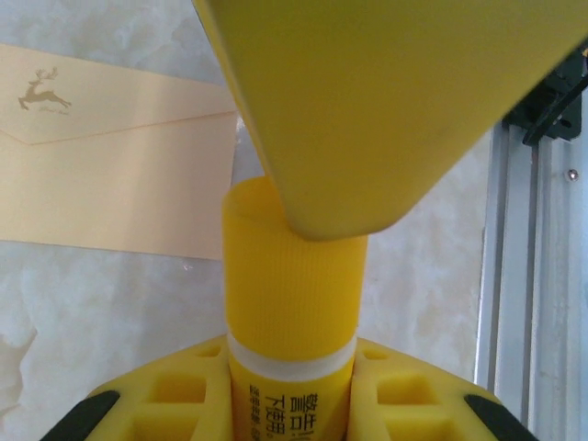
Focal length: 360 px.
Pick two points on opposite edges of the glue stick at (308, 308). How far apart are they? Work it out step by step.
Physical span ~ 2.2 cm
Edges: (225, 308), (359, 308)
Span in the image = 359 - 225 = 134 px
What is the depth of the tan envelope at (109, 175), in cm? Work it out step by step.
Physical span ~ 10.9 cm
Edges: (103, 248), (120, 67)
Span in the image = sqrt((120 - 103)**2 + (248 - 67)**2) = 182 px
Depth = focal length * physical span / span in the image = 360 * 10.9 / 182 = 21.6 cm
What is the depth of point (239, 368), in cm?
6.3
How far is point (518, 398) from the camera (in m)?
0.25
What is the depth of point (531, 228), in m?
0.27
